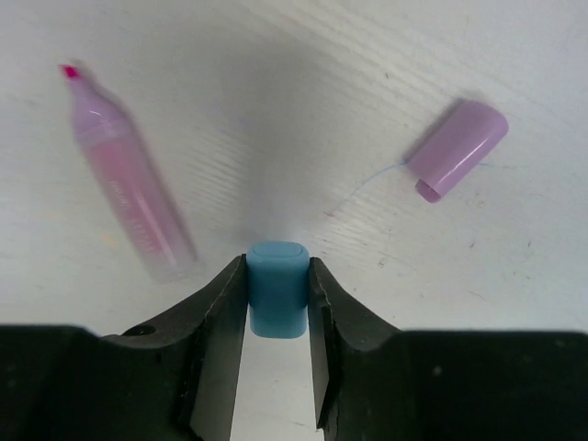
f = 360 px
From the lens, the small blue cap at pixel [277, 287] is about thirteen centimetres away.
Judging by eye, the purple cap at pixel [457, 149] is fifteen centimetres from the camera.
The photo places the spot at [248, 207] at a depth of eighteen centimetres.
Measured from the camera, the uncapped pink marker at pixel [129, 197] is sixteen centimetres away.
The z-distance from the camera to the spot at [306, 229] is eighteen centimetres.
